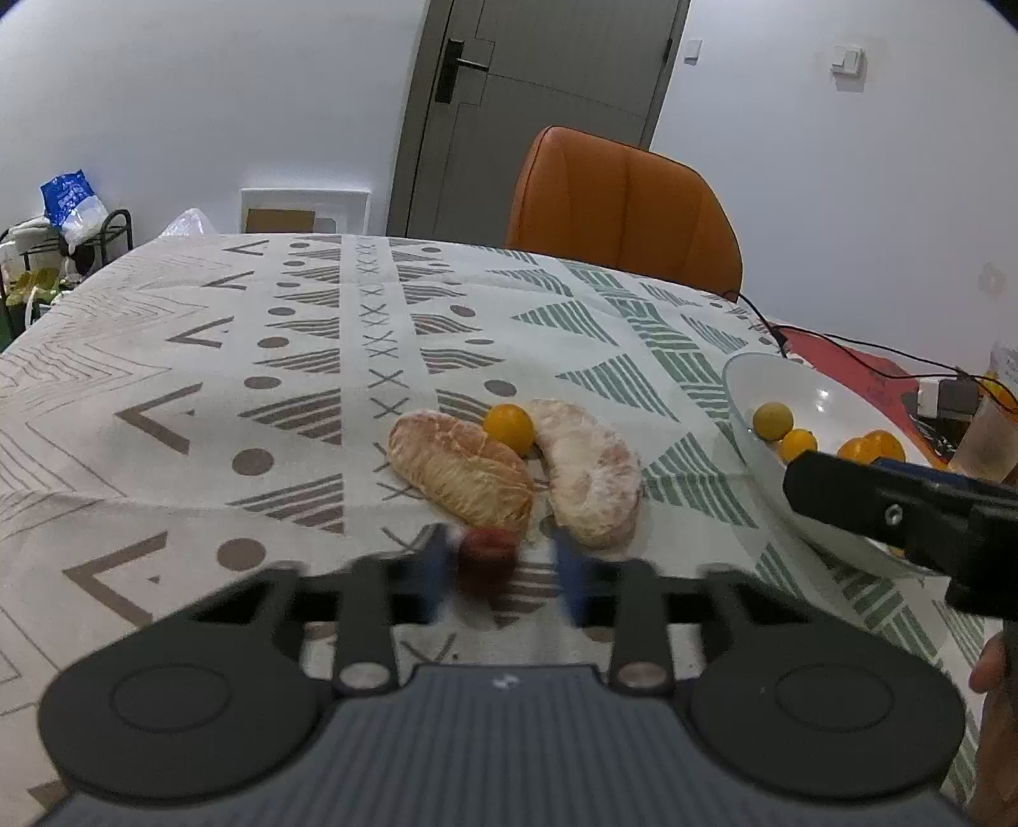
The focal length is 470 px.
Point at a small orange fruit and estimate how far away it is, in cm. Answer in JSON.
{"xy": [507, 423], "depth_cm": 21.1}
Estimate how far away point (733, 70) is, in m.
1.02
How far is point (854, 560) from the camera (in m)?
0.18
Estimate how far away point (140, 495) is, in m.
0.15
